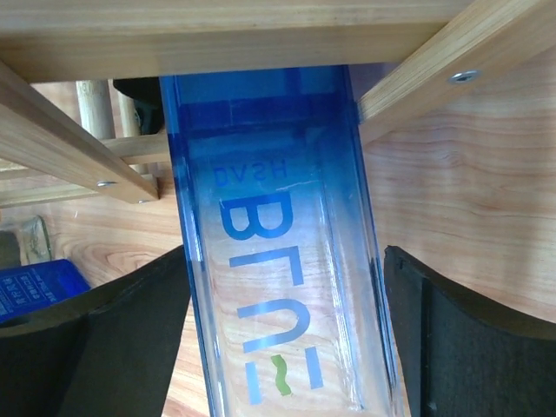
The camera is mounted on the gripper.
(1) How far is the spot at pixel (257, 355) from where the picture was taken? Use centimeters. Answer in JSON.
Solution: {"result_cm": 11.3}
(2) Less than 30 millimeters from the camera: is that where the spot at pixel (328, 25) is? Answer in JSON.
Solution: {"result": false}
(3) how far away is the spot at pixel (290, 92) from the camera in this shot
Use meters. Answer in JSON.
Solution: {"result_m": 0.111}
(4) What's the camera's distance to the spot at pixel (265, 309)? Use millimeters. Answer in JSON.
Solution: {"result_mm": 113}
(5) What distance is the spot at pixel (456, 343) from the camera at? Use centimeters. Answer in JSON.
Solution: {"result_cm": 7.6}
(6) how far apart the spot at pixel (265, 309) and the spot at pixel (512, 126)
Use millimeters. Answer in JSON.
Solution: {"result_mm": 129}
